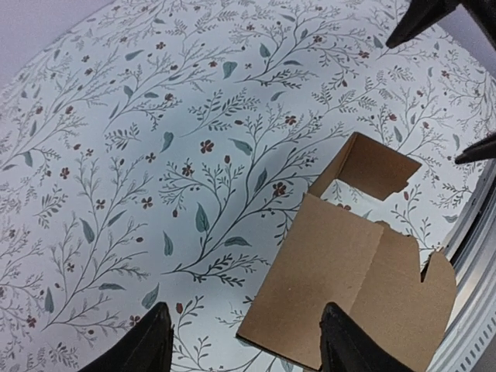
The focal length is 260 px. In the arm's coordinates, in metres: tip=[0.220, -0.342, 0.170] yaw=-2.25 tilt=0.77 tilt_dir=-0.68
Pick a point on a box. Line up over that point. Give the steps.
Box: at (346, 260)
Spot straight below the gripper: (247, 290)
Gap right in the picture ~ 0.064 m
Gap up in the picture ~ 0.024 m
Picture right, in the arm's axes = (cos(yaw), sin(yaw)) = (cos(-2.25), sin(-2.25)) = (-0.628, -0.778)
Picture up, in the arm's axes = (-sin(yaw), cos(yaw)) = (0.778, -0.628)
Move = gap right * picture right + gap up * picture up = 0.064 * (-0.628, -0.778) + 0.024 * (0.778, -0.628) = (-0.022, -0.065) m
Goal = tip + move = (0.220, -0.342) + (-0.022, -0.065) = (0.198, -0.407) m
Length of the move = sqrt((-0.022)**2 + (-0.065)**2) = 0.069 m
Lined up to begin with (within 0.02 m)? 0.069 >= 0.02, so no
